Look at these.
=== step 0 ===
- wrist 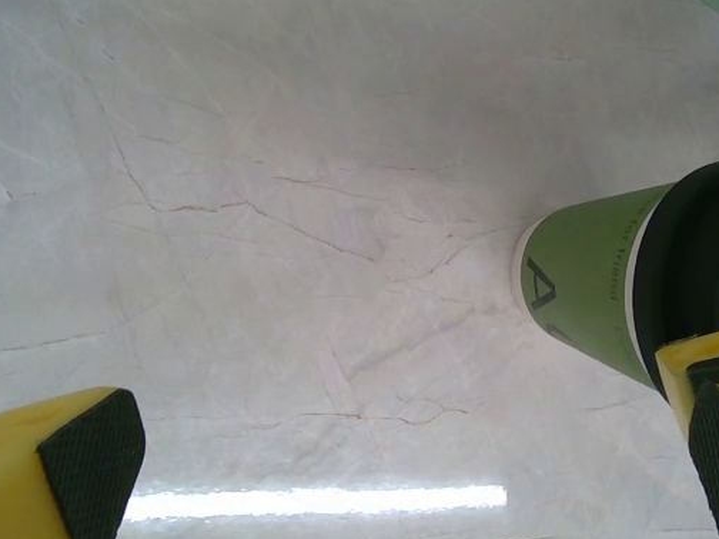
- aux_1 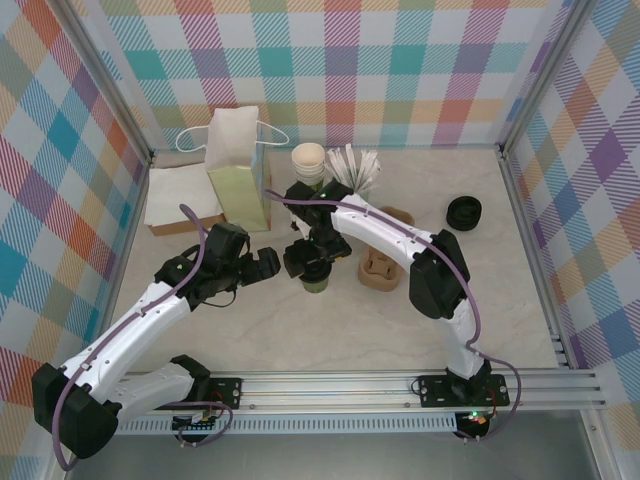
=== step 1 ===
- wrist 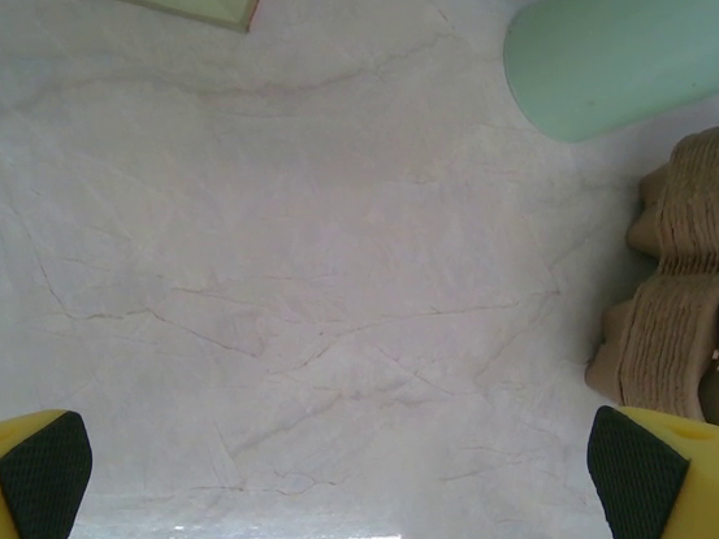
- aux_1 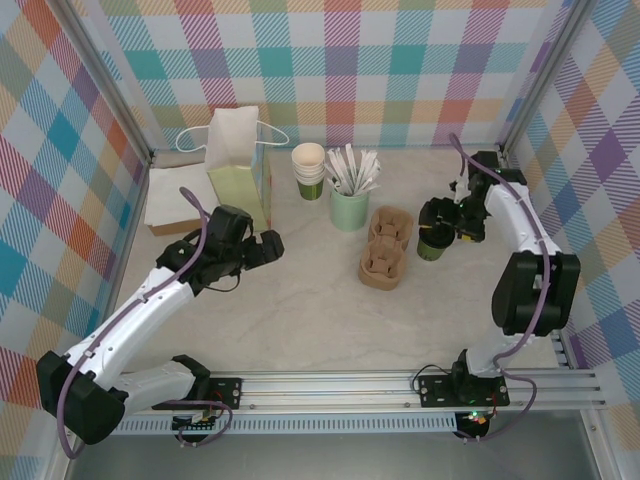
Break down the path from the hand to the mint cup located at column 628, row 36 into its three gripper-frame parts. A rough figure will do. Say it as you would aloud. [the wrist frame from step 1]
right sixteen centimetres, up five centimetres and forward twenty-two centimetres
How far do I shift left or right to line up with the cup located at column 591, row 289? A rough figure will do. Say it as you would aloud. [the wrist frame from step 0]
right six centimetres
